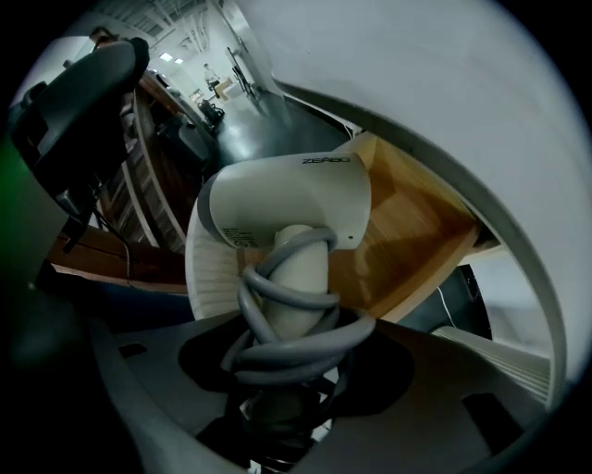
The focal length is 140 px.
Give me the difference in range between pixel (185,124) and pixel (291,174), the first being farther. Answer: About 88.4 cm further away.
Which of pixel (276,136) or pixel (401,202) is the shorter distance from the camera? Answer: Going with pixel (401,202).
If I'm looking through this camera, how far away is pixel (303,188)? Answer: I'd say 9.0 cm.
